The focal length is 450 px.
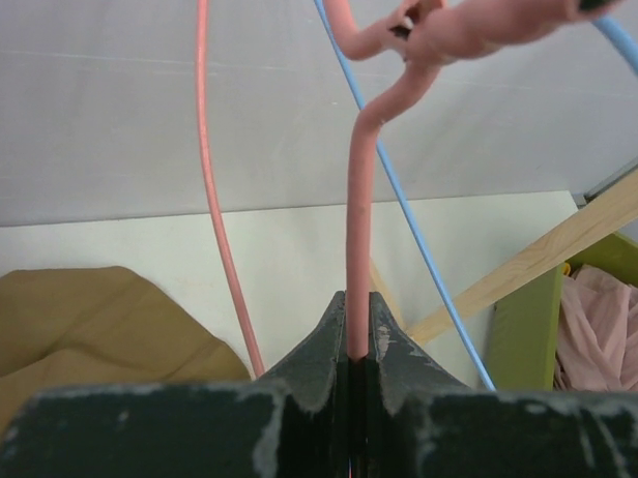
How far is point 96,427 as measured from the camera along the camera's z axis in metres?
0.033

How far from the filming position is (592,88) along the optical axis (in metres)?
0.499

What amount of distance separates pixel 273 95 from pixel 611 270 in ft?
1.570

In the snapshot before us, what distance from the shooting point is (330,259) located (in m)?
0.587

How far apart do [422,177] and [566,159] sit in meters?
0.248

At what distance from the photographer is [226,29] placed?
1.112 ft

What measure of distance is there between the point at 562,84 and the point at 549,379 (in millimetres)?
324

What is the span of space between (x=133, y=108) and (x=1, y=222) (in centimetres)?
22.6

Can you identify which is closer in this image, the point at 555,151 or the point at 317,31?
the point at 317,31

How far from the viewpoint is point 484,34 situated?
0.204 ft

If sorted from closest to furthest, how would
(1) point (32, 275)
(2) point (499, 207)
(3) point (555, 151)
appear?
1. (1) point (32, 275)
2. (3) point (555, 151)
3. (2) point (499, 207)

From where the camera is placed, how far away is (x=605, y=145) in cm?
64.2

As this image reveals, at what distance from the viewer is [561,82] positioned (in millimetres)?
477

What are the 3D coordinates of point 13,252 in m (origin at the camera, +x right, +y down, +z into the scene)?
(-0.314, 0.015, 0.495)

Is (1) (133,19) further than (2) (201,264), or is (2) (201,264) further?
(2) (201,264)

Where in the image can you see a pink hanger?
(358, 201)

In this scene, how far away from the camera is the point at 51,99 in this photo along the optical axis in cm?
36.8

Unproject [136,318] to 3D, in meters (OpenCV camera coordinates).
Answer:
(-0.190, 0.083, 0.488)
